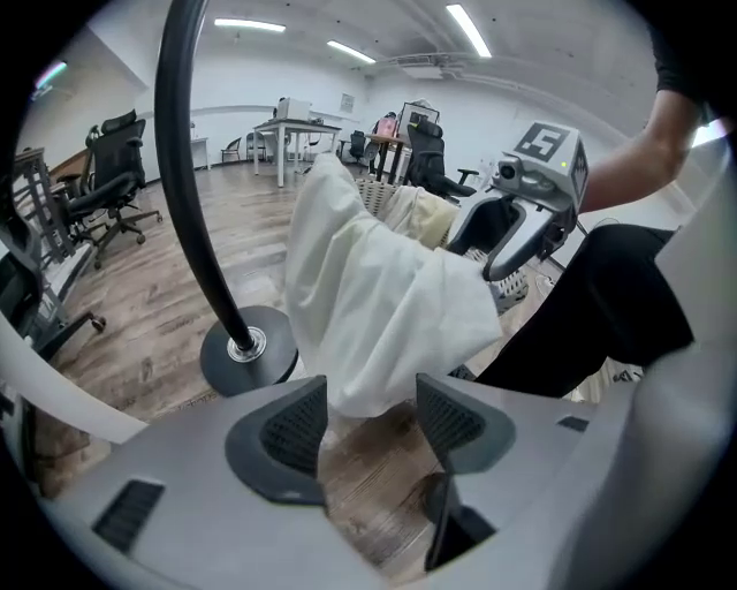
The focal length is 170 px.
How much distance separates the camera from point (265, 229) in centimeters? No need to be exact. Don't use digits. Ninety-three centimetres
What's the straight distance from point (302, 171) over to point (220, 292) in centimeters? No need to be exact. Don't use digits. Three hundred thirty centimetres
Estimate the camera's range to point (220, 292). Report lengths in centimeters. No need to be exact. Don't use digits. Twenty-seven centimetres
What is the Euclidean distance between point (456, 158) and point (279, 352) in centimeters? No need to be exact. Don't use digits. Four hundred sixty-one centimetres
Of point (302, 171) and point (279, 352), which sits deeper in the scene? Point (302, 171)
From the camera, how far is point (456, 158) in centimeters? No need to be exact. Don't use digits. Two hundred ninety-seven centimetres
